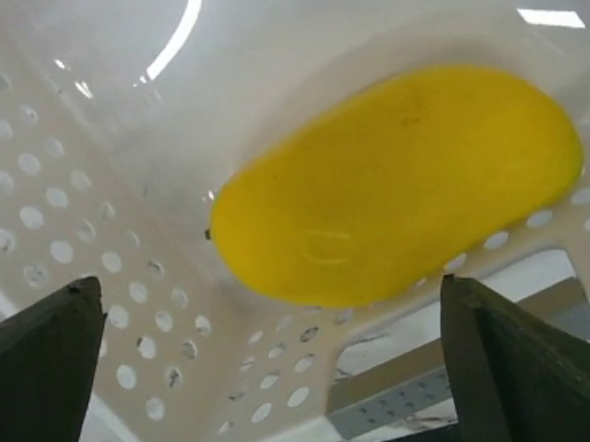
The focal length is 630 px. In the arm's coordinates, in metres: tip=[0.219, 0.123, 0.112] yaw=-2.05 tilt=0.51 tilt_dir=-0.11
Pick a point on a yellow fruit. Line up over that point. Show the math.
Yellow fruit: pixel (399, 182)
Going straight down, the gripper lands at: (312, 217)
Offset right in the picture ≈ 0.025 m
Offset up in the picture ≈ 0.012 m
Picture right, in the arm's axes = (cos(yaw), sin(yaw)) = (cos(-2.05), sin(-2.05)) = (-0.461, -0.887)
Picture up, in the arm's axes = (-sin(yaw), cos(yaw)) = (0.887, -0.461)
Move = offset right × picture right + offset up × picture up = 0.025 × (-0.461, -0.887) + 0.012 × (0.887, -0.461) = (-0.001, -0.028) m
Target = tip + move = (0.219, 0.123) + (-0.001, -0.028) = (0.218, 0.095) m
Distance to move = √((-0.001)² + (-0.028)²) = 0.028 m
Lined up before the move (within 0.02 m)? 0.028 ≥ 0.02, so no
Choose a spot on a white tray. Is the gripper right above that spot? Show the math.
White tray: pixel (23, 193)
Going straight down, the gripper lands at: (312, 217)
Offset right in the picture ≈ -0.098 m
Offset up in the picture ≈ 0.002 m
Picture right, in the arm's axes = (cos(yaw), sin(yaw)) = (cos(-2.05), sin(-2.05)) = (-0.461, -0.887)
Picture up, in the arm's axes = (-sin(yaw), cos(yaw)) = (0.887, -0.461)
Move = offset right × picture right + offset up × picture up = -0.098 × (-0.461, -0.887) + 0.002 × (0.887, -0.461) = (0.047, 0.086) m
Target = tip + move = (0.219, 0.123) + (0.047, 0.086) = (0.266, 0.209) m
Distance to move = √(0.047² + 0.086²) = 0.098 m
Lined up (within 0.02 m)? 0.098 ≥ 0.02, so no
